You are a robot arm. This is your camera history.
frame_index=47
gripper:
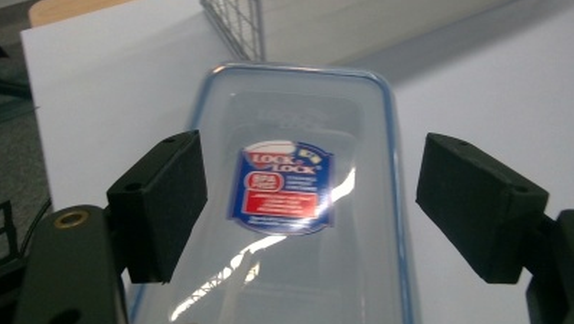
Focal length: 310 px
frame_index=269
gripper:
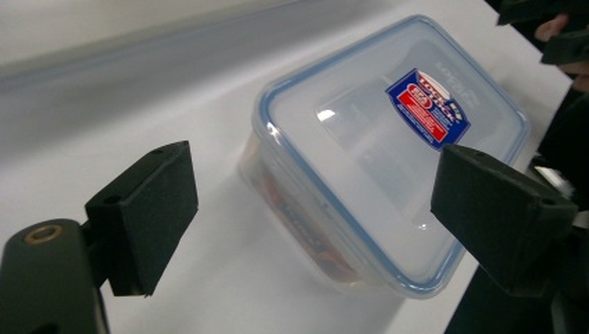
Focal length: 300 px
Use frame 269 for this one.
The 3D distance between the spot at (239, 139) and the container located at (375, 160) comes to 10 centimeters.
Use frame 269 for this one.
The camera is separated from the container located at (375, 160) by 15 centimeters.
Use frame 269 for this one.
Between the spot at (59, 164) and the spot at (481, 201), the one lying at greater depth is the spot at (59, 164).
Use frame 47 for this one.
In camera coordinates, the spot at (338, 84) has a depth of 21 centimeters.
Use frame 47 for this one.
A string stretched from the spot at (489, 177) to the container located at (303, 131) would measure 12 centimeters.
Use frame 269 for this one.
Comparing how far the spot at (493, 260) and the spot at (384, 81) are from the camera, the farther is the spot at (384, 81).
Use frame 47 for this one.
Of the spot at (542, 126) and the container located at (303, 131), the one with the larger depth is the spot at (542, 126).
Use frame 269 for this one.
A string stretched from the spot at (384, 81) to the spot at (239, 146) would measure 10 centimeters.
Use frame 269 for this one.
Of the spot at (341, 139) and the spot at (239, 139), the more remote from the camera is the spot at (239, 139).
